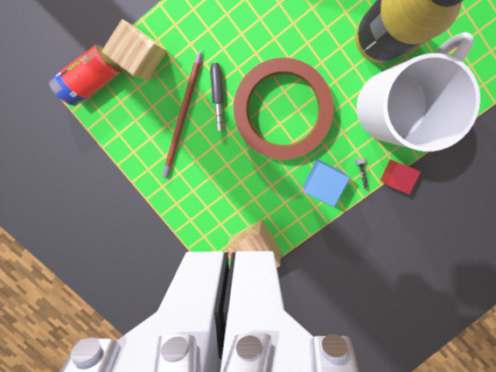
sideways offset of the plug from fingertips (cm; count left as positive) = 4.5
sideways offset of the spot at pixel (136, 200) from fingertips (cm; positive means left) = 14.5
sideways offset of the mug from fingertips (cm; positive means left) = -17.4
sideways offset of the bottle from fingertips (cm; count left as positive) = -11.0
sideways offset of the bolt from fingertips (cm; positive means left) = -11.0
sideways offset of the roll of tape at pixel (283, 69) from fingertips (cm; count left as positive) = -2.5
